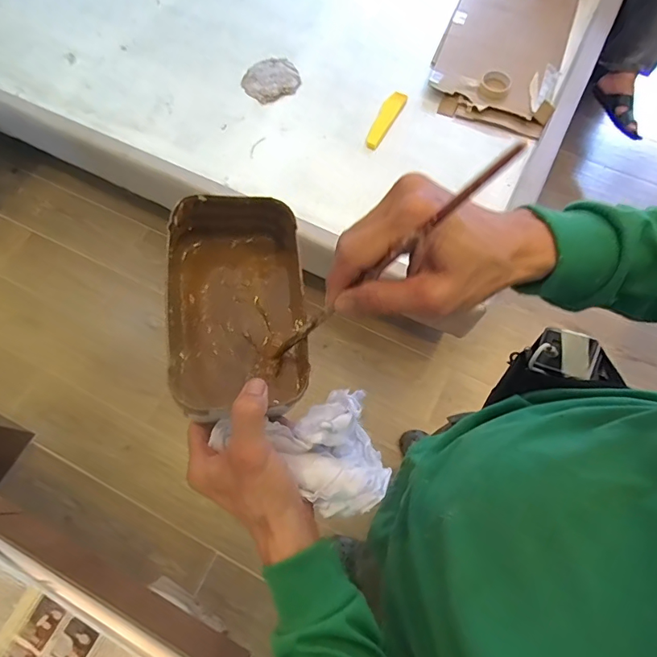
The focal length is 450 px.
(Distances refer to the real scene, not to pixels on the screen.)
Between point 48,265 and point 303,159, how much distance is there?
39.21 inches

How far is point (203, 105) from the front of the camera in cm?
139.7

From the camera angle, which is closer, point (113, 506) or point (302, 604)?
point (302, 604)

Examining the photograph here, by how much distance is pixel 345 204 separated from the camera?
1.276m

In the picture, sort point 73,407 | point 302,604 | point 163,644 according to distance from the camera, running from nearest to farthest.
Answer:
point 302,604
point 163,644
point 73,407

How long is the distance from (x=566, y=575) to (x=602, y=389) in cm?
23.5

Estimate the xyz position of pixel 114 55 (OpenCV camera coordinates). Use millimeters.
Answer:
(-712, -911, 1507)

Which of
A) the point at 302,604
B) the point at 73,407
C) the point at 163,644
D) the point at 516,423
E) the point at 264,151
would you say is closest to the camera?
the point at 302,604

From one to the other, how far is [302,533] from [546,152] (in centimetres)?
143.9

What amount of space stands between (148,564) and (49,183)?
4.719 ft

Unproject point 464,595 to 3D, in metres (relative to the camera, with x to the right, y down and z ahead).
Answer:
(0.090, 0.177, 0.299)

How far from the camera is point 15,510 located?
0.782m

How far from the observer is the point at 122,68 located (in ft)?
4.872

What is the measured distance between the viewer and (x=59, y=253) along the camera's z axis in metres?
1.601

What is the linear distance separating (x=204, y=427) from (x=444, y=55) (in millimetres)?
1528

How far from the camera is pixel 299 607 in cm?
30.3

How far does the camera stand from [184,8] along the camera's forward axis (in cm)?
157.4

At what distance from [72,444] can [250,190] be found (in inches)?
38.17

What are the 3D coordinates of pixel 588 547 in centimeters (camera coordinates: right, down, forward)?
(15.4, 13.0, 26.8)

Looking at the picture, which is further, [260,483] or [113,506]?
[113,506]

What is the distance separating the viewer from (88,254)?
159.3 cm

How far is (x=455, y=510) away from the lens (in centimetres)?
35.7

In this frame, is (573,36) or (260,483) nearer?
(260,483)
